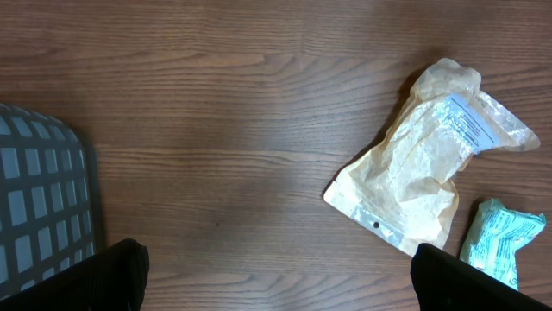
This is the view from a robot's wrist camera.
<question>From fingertips to the teal packet near (504, 228), what's the distance in cm? Return JSON.</question>
<answer>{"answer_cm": 37.7}</answer>
